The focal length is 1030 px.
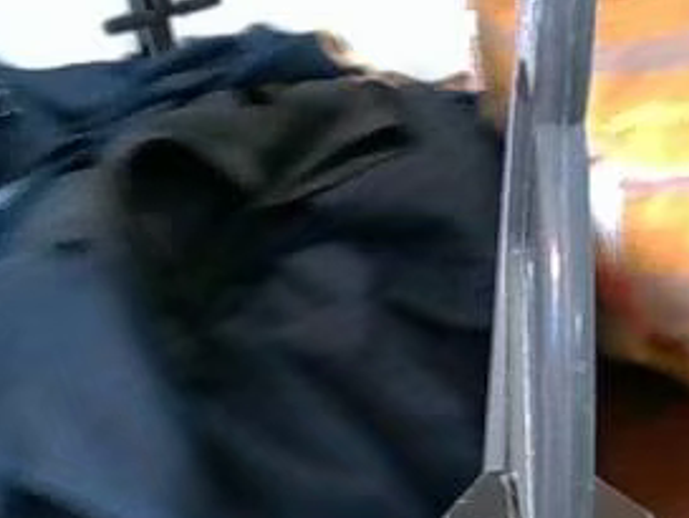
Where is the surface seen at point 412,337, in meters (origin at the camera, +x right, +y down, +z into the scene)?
(0.027, 0.030, 0.384)

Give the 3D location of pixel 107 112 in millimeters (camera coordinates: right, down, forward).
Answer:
(-89, -55, 408)

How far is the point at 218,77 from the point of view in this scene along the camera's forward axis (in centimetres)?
44.0

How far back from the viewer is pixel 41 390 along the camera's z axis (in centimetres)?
30.3

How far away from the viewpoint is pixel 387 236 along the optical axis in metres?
0.392

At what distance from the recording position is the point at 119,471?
0.292m

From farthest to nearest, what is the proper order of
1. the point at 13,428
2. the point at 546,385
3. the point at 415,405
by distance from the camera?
the point at 415,405 > the point at 13,428 > the point at 546,385

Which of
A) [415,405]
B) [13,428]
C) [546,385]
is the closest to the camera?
[546,385]

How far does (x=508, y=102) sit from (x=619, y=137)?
0.066 m

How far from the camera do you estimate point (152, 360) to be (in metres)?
0.307

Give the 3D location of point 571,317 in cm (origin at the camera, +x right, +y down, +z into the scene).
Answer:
(1.6, 0.4, 7.2)

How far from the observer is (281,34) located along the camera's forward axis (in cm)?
47.8

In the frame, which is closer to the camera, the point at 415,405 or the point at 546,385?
the point at 546,385

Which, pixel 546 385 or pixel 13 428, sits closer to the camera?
pixel 546 385

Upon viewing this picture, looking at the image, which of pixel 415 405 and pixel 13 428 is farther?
pixel 415 405

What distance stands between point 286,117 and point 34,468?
0.604 ft

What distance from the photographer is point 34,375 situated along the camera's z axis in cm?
30.5

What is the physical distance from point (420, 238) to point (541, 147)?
0.318 m

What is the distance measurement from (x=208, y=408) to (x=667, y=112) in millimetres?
201

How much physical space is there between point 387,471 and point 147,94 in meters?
0.182

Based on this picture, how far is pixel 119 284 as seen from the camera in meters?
0.314

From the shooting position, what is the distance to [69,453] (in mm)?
295

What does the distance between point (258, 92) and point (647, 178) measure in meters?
0.164
